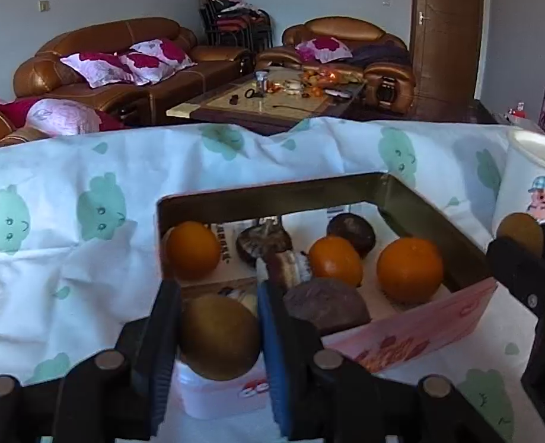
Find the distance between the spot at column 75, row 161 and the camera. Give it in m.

~0.281 m

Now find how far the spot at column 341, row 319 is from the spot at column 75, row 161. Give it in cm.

~25.4 cm

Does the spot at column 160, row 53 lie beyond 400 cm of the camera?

no

